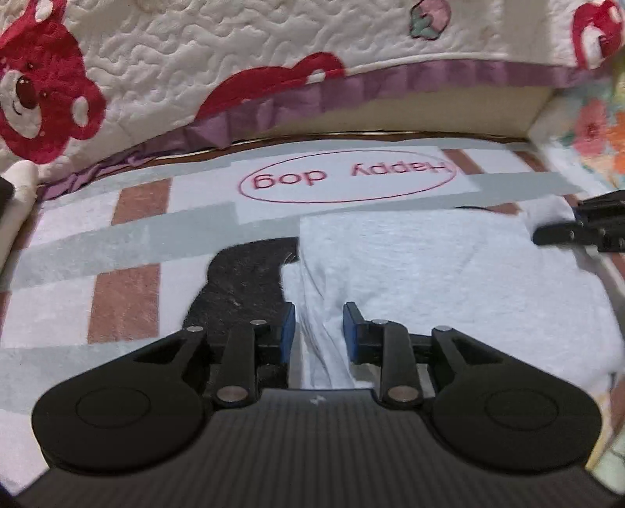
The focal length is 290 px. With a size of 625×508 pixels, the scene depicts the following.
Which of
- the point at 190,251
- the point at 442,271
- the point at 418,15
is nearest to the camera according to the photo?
the point at 442,271

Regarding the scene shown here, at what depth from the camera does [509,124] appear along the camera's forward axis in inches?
17.92

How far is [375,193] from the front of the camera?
30.4 centimetres

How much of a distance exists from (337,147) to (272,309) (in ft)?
0.809

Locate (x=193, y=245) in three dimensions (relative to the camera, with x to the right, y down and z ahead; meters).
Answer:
(-0.107, -0.002, 0.239)

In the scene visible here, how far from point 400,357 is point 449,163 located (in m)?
0.369

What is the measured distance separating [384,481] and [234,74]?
369 mm

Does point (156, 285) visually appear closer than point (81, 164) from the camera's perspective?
Yes

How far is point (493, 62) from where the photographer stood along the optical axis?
1.071 feet

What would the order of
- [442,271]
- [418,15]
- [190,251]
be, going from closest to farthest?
[442,271] → [190,251] → [418,15]

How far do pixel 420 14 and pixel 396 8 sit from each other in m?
0.036

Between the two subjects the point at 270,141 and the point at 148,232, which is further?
the point at 270,141

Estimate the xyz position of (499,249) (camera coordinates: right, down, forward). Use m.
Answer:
(0.155, 0.002, 0.212)

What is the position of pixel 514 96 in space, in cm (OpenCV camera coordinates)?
(36.8, -28.1, 39.3)

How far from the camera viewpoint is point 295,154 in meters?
0.349

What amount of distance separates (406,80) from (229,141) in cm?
25.6

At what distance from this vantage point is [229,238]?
0.248m

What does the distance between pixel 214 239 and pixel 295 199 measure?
0.300 feet

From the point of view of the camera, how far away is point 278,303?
20.7 centimetres

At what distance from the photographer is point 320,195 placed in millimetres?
296

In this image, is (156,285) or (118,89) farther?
(118,89)

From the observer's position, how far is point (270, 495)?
0.110 feet

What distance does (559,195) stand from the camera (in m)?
0.358
